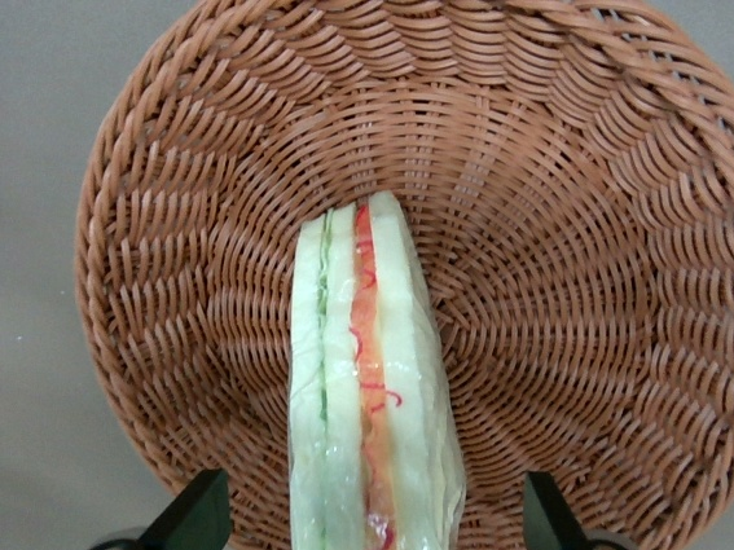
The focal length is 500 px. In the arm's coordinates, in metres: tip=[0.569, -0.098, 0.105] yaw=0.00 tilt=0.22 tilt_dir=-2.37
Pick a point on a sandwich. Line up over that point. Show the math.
Sandwich: pixel (369, 427)
Where the gripper would land: (380, 478)
Error right in the image ≈ -0.006 m
Error up in the image ≈ 0.012 m
Image right, in the arm's axes = (cos(yaw), sin(yaw)) = (cos(0.00), sin(0.00)) = (1.000, 0.000)
Image up, in the arm's axes = (-sin(yaw), cos(yaw)) = (0.000, 1.000)
Move = error right × image right + error up × image up = -0.006 × (1.000, 0.000) + 0.012 × (0.000, 1.000) = (-0.006, 0.012) m
New position = tip + move = (0.569, -0.098) + (-0.006, 0.012) = (0.563, -0.086) m
Distance to move = √((-0.006)² + 0.012²) = 0.013 m
Lined up before the move (within 0.02 m)? 0.013 < 0.02, so yes
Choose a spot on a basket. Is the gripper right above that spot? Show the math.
Basket: pixel (622, 259)
Where the gripper would land: (380, 478)
Error right in the image ≈ 0.089 m
Error up in the image ≈ 0.055 m
Image right, in the arm's axes = (cos(yaw), sin(yaw)) = (cos(0.00), sin(0.00)) = (1.000, 0.000)
Image up, in the arm's axes = (-sin(yaw), cos(yaw)) = (0.000, 1.000)
Move = error right × image right + error up × image up = 0.089 × (1.000, 0.000) + 0.055 × (0.000, 1.000) = (0.089, 0.055) m
New position = tip + move = (0.569, -0.098) + (0.089, 0.055) = (0.658, -0.043) m
Distance to move = √(0.089² + 0.055²) = 0.105 m
Lined up (within 0.02 m)? 0.105 ≥ 0.02, so no
